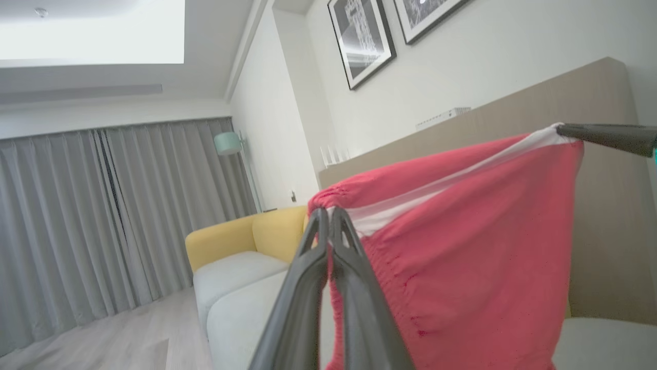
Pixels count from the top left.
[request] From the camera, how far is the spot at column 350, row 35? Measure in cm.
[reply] Its depth is about 158 centimeters.
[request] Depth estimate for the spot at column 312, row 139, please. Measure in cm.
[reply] Estimated at 185 centimeters.
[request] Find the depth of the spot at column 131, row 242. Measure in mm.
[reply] The depth is 2766 millimeters.
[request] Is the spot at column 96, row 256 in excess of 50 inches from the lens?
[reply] Yes
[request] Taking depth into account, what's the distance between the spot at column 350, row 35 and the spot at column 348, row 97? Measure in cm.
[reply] Best guess: 38 centimeters.
